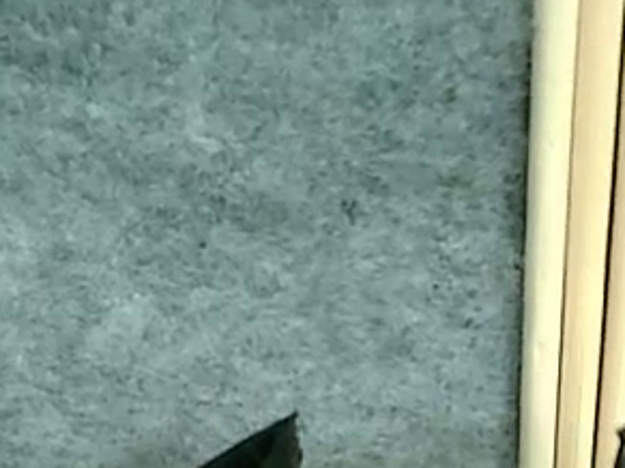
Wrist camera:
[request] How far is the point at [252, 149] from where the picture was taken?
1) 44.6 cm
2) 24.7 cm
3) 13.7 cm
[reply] 3) 13.7 cm
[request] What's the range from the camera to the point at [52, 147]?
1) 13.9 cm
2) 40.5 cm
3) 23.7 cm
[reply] 1) 13.9 cm
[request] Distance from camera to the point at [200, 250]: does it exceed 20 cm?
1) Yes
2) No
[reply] 2) No
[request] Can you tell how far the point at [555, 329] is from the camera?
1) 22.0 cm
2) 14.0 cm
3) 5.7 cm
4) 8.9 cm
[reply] 2) 14.0 cm
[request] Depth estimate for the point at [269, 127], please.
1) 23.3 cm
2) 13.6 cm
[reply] 2) 13.6 cm
